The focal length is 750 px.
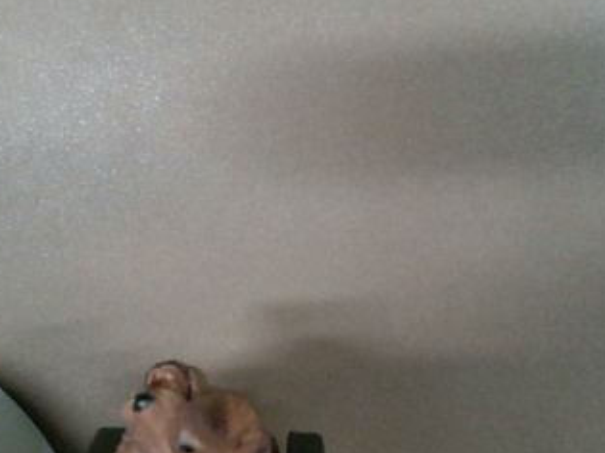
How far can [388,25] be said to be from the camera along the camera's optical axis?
6.83 inches

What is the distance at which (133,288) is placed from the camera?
0.18m

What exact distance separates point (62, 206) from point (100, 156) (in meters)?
0.02

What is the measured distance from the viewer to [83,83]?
0.583 feet

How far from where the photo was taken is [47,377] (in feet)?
0.62

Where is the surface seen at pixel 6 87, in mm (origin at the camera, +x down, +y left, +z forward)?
(-34, 73, 178)

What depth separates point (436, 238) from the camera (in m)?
0.18

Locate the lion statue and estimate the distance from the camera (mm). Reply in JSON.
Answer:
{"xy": [193, 452], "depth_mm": 134}

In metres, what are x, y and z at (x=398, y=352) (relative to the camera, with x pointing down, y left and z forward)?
(0.031, -0.023, 0.186)

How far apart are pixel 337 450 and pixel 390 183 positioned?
6.9cm

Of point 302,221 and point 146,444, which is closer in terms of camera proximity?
point 146,444

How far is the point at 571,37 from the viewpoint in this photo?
0.17 metres

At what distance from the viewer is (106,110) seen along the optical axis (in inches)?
7.03

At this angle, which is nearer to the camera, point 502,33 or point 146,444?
point 146,444

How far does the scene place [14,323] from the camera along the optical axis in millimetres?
188

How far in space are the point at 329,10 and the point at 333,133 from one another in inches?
1.12
